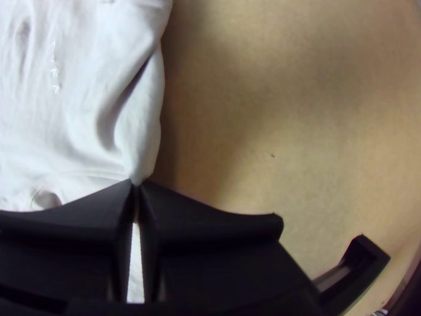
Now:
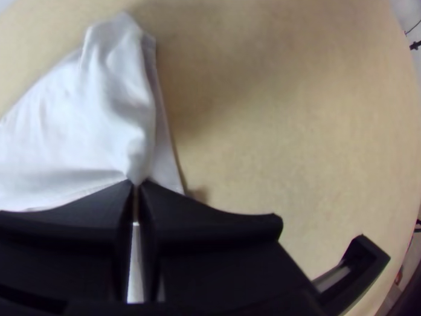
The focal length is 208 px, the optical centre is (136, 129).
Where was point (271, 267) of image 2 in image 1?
on the gripper
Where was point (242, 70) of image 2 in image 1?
out of view
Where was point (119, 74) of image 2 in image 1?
out of view
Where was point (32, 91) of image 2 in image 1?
out of view
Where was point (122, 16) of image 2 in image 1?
out of view
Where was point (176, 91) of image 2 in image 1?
out of view
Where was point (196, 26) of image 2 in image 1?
out of view
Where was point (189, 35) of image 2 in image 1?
out of view
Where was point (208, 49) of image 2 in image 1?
out of view
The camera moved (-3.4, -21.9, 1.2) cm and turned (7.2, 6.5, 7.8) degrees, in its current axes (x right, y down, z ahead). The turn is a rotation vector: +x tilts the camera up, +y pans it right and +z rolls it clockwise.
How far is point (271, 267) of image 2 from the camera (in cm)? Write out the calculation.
In image 1: it moves with the camera, so can't triangulate
Estimated depth: about 3.0 cm
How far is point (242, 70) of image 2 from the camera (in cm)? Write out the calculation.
In image 1: out of view, so can't triangulate
Estimated depth: about 12.5 cm
